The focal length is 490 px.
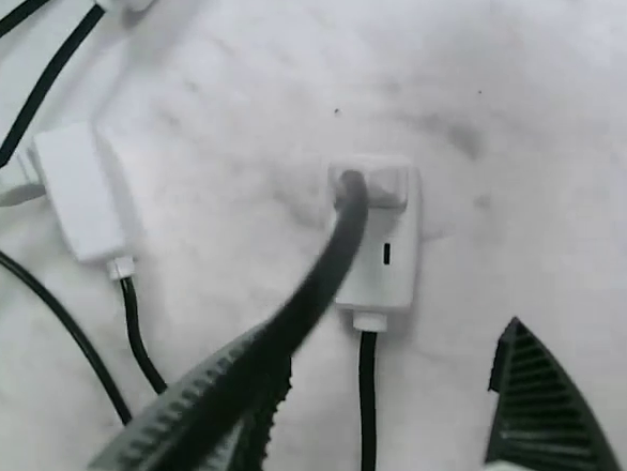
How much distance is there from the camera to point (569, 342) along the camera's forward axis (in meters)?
0.153

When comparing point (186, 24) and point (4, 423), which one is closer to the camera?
point (186, 24)

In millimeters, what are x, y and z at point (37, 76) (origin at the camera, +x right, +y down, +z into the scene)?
(-101, -58, 178)

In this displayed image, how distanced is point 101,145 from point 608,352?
0.596 ft

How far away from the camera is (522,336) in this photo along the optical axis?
11.2 cm

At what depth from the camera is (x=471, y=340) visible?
158mm

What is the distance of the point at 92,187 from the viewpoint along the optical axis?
17.5 cm

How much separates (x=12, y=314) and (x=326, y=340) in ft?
0.400

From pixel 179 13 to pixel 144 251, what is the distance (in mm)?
84

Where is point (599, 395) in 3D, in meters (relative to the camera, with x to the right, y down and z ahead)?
(0.089, 0.050, 0.153)

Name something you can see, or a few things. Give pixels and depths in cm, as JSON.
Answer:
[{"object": "small white plug", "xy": [375, 184], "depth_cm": 15.5}, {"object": "white socket block", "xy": [381, 260], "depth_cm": 15.9}]

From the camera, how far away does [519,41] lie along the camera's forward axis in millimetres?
151

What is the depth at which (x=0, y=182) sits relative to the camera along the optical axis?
0.179 meters

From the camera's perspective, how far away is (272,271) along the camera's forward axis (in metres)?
0.167

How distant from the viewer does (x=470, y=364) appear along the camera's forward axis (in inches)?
6.23

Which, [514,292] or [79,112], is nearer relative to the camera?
[514,292]

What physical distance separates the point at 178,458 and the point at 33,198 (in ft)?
0.456
